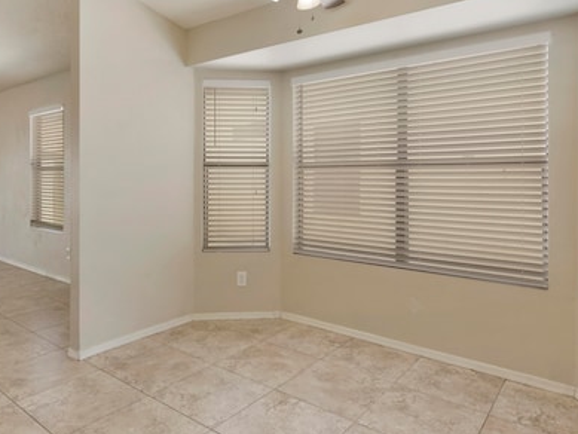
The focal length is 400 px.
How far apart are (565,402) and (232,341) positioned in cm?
226

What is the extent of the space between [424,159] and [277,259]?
1616 mm

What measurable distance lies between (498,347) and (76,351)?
9.83 feet

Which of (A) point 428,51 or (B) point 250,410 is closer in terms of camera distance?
(B) point 250,410

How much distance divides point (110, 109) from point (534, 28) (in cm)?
302

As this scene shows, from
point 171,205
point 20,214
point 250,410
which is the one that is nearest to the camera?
point 250,410

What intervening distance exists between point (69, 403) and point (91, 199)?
135 centimetres

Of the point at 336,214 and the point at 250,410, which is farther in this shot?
the point at 336,214

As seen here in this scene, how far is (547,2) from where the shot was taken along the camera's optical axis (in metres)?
2.33

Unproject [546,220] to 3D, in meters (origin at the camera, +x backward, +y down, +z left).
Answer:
(-2.73, 0.01, -1.65)

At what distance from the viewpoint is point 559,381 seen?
2.74 m

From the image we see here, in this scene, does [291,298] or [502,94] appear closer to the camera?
[502,94]

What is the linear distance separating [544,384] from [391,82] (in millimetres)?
2320

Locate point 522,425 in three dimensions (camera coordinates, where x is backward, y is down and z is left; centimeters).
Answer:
(-238, 112, -126)

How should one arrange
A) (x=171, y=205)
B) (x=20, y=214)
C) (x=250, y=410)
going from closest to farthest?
1. (x=250, y=410)
2. (x=171, y=205)
3. (x=20, y=214)

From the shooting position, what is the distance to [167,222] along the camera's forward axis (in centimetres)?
354

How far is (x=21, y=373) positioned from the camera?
2.71m

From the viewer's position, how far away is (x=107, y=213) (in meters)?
3.05

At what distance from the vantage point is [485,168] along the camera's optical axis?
114 inches

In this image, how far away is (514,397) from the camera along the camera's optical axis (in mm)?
2659

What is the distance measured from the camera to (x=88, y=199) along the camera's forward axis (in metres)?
2.90

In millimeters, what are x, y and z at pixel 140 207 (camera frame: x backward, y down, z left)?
(-3296, -89, 1258)

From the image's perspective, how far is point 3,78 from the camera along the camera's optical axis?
524cm
